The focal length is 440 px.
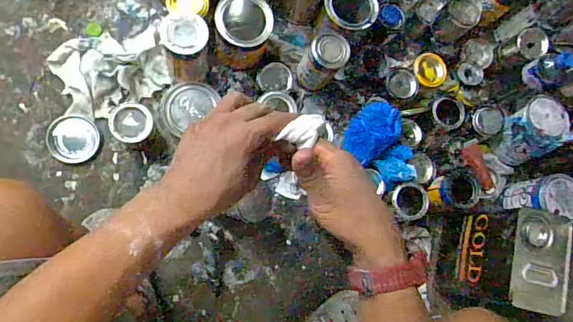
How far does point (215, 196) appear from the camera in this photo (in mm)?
423

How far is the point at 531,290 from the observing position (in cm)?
68.3

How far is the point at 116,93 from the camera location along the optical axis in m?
0.86

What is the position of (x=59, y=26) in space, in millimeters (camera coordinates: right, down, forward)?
(-439, -261, 870)

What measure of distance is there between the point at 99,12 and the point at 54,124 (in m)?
0.24

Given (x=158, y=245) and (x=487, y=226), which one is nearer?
(x=158, y=245)

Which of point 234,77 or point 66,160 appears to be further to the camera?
point 234,77

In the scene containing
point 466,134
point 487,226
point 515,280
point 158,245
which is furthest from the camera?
point 466,134

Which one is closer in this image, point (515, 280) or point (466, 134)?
point (515, 280)

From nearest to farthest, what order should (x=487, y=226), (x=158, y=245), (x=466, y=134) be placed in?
(x=158, y=245), (x=487, y=226), (x=466, y=134)

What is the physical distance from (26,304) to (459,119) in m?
0.81

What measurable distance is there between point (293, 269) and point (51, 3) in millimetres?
707

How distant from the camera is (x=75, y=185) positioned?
0.83 m

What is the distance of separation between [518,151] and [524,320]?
332 millimetres

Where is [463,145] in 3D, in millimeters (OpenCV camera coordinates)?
(352, -31, 861)

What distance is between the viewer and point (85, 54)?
2.773ft

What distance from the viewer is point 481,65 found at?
927 millimetres

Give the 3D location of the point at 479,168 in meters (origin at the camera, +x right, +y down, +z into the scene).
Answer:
(0.385, 0.015, 0.861)

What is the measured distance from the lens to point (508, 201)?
0.93 meters

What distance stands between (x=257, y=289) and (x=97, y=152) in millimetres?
404

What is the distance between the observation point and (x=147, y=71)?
2.877 feet

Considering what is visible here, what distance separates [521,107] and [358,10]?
1.244ft

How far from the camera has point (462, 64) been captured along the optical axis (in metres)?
0.93
